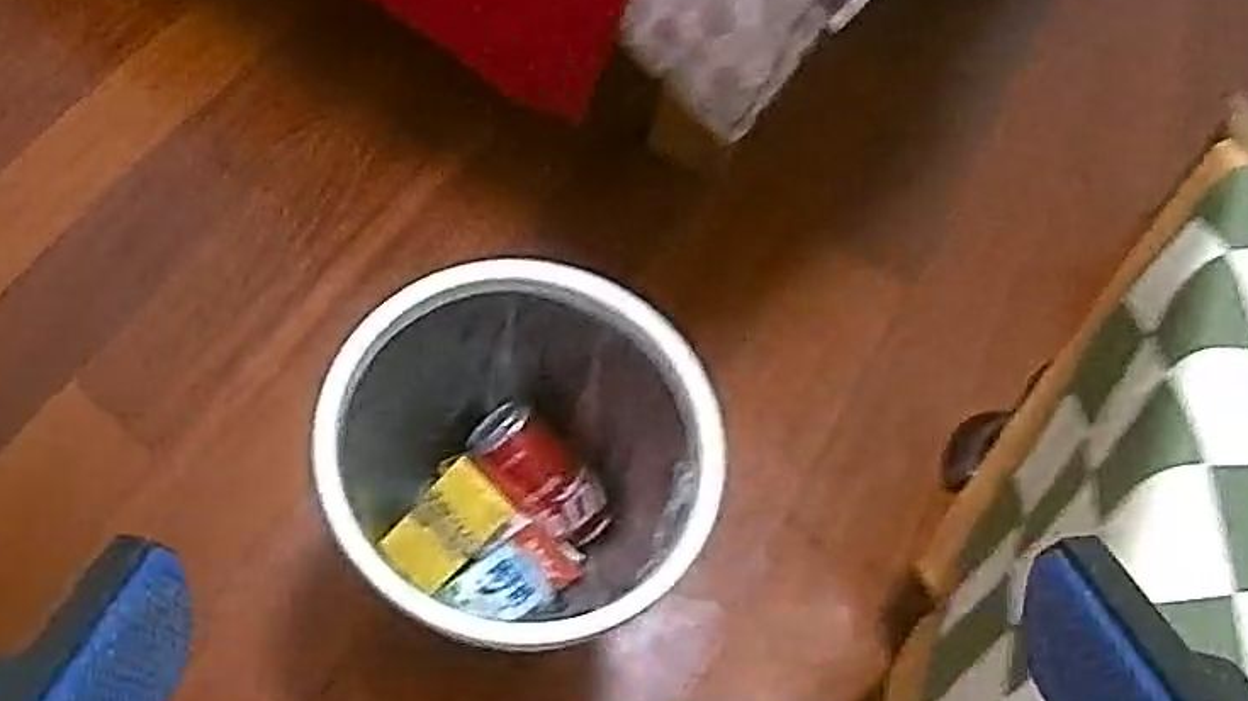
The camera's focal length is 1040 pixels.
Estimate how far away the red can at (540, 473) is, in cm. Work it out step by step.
Physical size ≈ 11.9 cm
Opposite edges: (487, 415), (597, 535)
Size in the image = √((597 − 487)² + (535 − 415)²) = 163 px
Distance = focal length × physical size ÷ size in the image = 1040 × 11.9 ÷ 163 = 75.9 cm
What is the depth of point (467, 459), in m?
0.713
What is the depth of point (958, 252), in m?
1.084
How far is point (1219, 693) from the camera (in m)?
0.078
